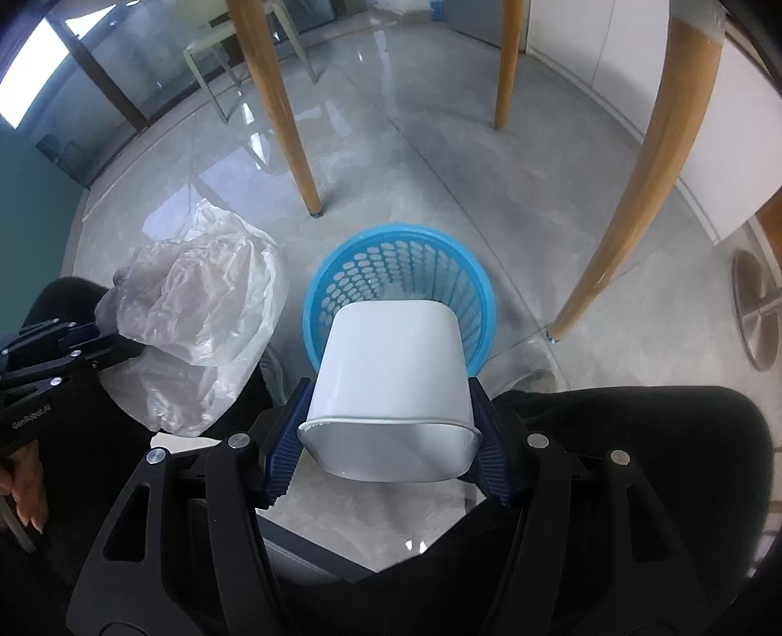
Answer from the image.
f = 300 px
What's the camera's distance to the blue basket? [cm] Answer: 58.3
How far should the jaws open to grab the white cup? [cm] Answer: 5.1
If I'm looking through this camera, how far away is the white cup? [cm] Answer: 8.9
